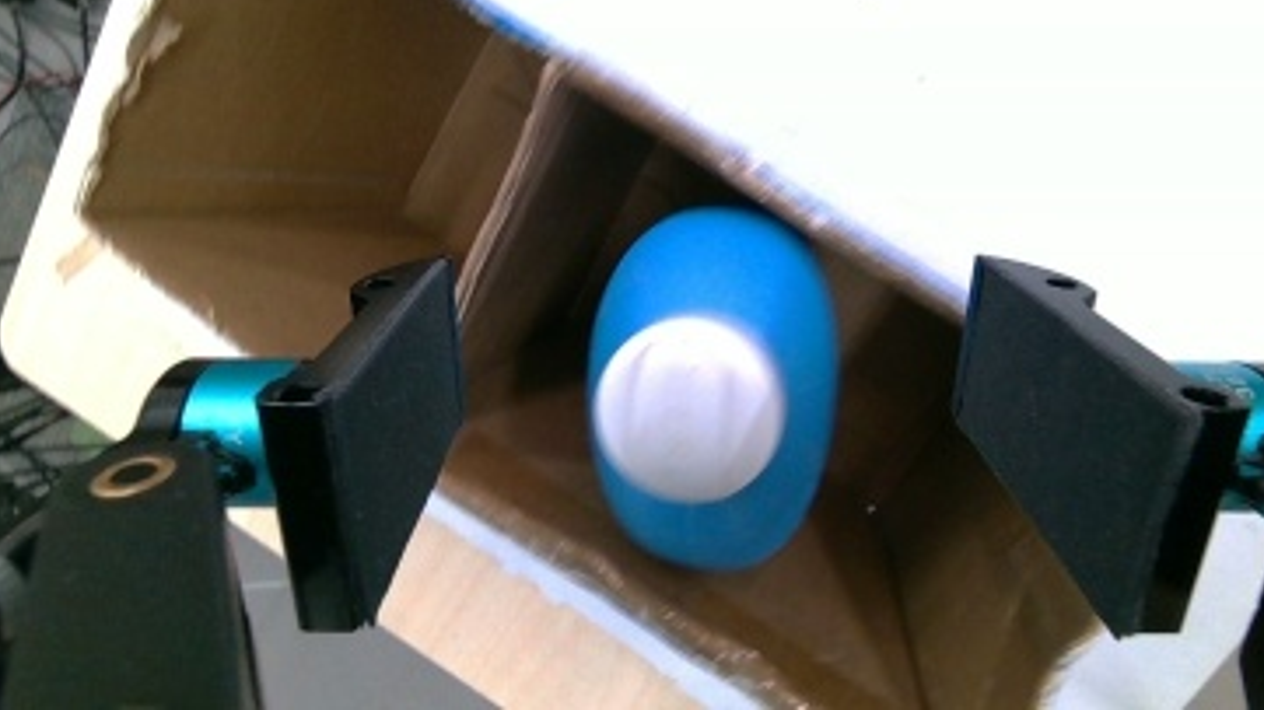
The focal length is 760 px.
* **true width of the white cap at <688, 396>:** 3.2cm
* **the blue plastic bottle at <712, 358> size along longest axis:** 7.8cm
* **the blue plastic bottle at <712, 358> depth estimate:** 12.7cm
